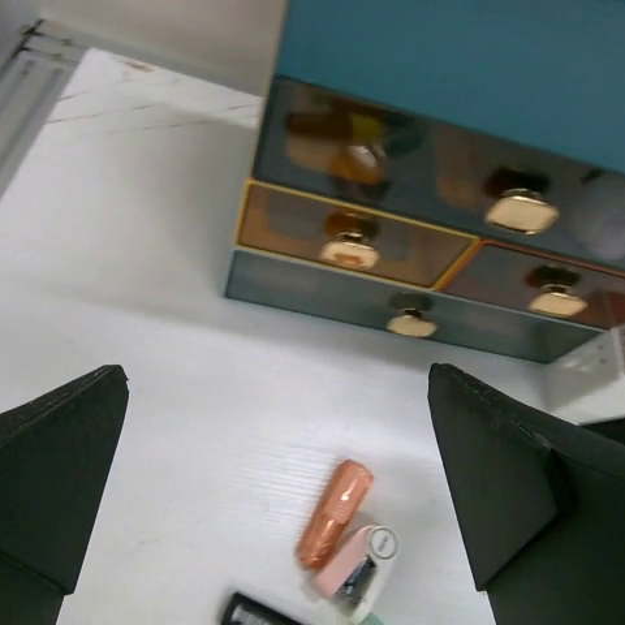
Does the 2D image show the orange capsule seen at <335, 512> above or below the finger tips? The orange capsule seen at <335, 512> appears below the finger tips in the 2D image.
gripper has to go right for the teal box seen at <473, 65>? Yep.
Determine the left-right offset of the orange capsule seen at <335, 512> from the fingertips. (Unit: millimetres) Close to 37 mm to the right.
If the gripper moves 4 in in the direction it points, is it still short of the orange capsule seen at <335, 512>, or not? Nope.
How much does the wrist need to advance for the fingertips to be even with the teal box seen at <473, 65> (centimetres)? About 22.8 cm.
